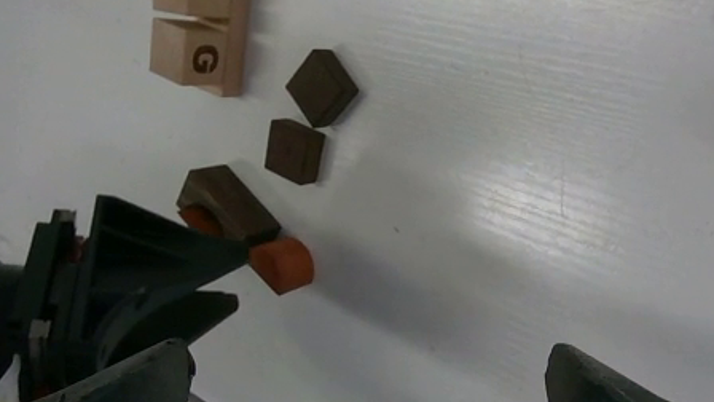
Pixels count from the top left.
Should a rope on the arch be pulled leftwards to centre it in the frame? No.
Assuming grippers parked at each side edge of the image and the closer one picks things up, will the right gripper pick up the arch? No.
